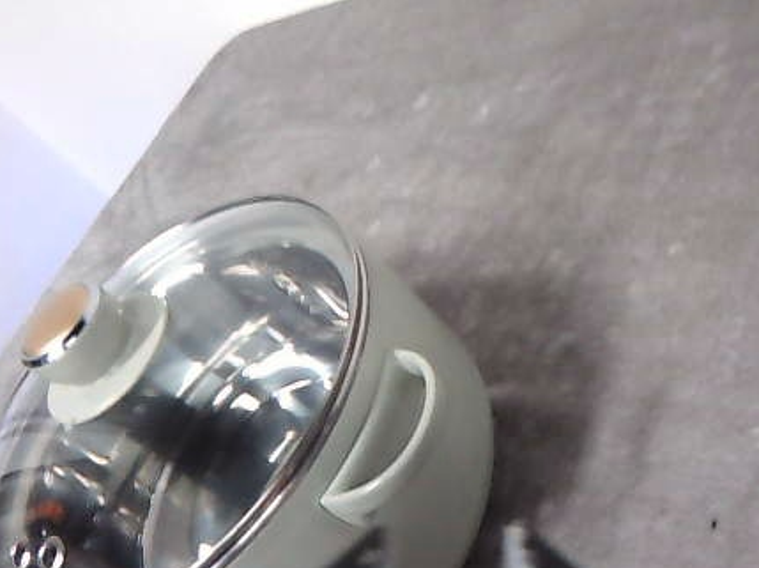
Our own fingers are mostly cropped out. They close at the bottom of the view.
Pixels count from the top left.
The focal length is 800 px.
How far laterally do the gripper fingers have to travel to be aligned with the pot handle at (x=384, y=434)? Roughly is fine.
Something like 0.03 m left.
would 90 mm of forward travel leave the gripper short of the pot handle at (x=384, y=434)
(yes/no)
Yes.
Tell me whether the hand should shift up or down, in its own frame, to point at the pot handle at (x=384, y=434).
It's down in the gripper's frame.
